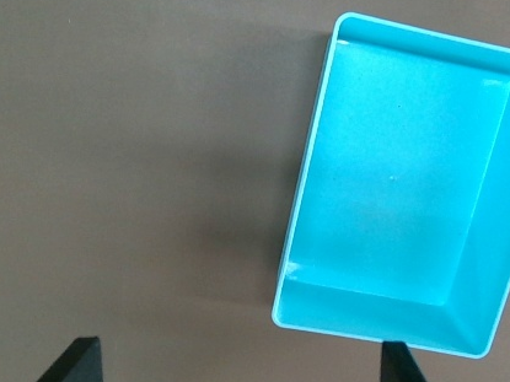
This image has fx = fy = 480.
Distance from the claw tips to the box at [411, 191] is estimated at 442 millimeters.
